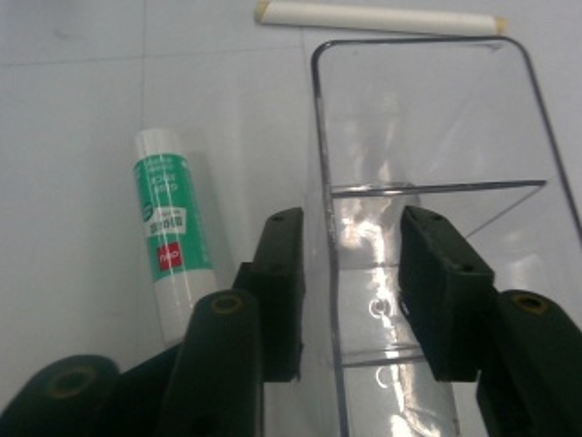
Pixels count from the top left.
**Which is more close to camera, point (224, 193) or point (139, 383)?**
Point (139, 383)

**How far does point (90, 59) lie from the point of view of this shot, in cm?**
23.2 cm

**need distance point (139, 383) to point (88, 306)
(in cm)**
14.5 cm

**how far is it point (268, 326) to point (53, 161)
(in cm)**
18.6 cm

